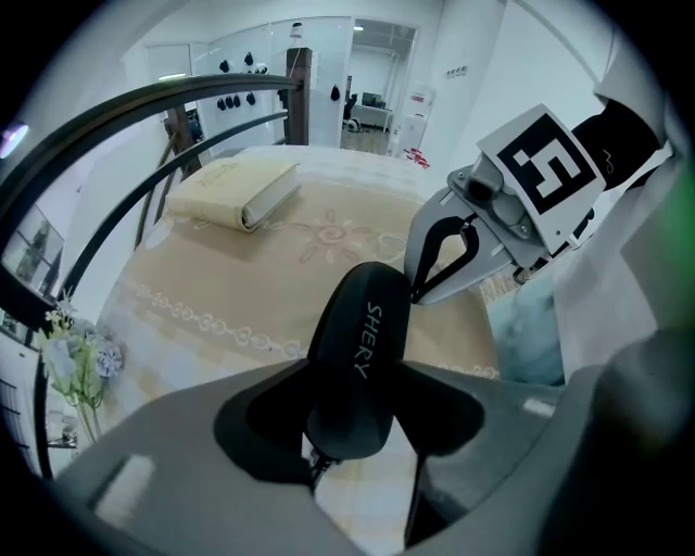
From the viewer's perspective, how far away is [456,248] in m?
0.238

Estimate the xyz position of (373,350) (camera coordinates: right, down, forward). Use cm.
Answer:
(1.5, 4.3, 9.6)

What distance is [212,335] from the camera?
131mm

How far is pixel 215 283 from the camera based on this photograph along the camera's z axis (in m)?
0.159

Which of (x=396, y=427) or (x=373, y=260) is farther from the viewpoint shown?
(x=373, y=260)

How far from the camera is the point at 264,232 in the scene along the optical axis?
0.207m

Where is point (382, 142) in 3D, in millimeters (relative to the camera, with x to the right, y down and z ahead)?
(771, -3158, 3043)

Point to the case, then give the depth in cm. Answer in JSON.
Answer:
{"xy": [357, 348], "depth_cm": 9.4}

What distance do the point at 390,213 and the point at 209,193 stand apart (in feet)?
0.946

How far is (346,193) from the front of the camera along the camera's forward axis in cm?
28.0

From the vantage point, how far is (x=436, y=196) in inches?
5.08

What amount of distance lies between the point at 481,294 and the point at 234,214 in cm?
35.1

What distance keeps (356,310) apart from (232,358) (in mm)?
126

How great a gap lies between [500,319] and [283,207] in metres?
0.363

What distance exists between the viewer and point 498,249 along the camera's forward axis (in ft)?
0.347

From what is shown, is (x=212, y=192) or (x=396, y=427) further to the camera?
(x=212, y=192)

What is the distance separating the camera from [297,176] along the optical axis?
256mm

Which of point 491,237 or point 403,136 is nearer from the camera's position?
point 491,237
